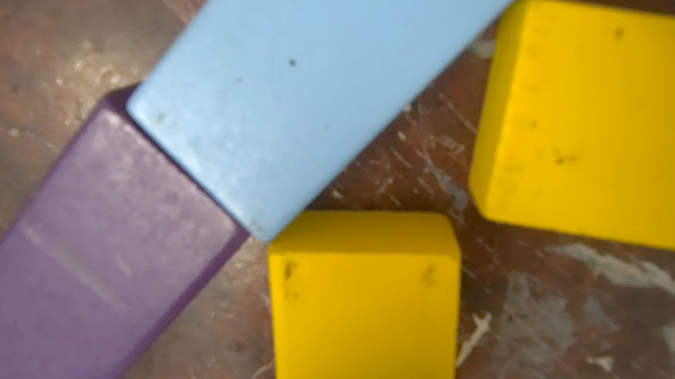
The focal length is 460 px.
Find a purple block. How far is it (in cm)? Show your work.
Location: (121, 237)
Edge pixels: (20, 215), (160, 332)
Size in the image = sqrt((160 - 20)^2 + (332 - 215)^2) = 182 px
Actual size: about 2.8 cm
Depth = focal length * actual size / size in the image = 460 * 2.8 / 182 = 7.1 cm
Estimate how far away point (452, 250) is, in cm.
7.2
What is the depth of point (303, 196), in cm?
6.9
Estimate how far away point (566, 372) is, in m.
0.091
